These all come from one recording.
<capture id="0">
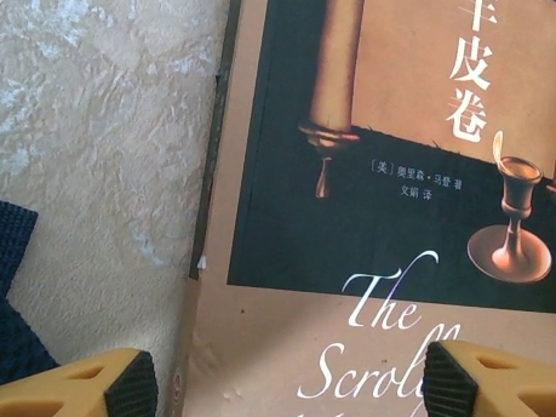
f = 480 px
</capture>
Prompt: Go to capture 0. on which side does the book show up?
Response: Right.

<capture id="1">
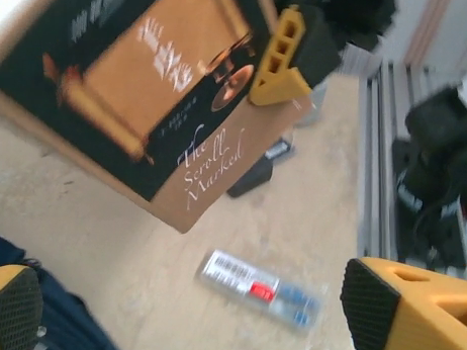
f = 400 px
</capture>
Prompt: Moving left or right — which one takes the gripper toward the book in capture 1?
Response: Left.

